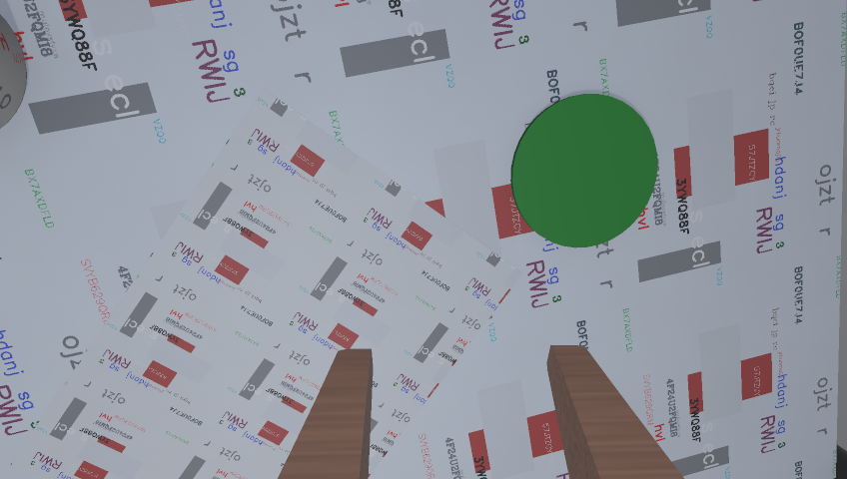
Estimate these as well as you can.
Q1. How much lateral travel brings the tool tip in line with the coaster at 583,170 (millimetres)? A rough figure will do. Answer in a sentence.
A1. It's 107mm to the right.

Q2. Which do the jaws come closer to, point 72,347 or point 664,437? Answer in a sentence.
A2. My pick is point 72,347.

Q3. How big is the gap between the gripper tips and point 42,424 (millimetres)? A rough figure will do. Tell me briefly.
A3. Around 360mm, I'd say.

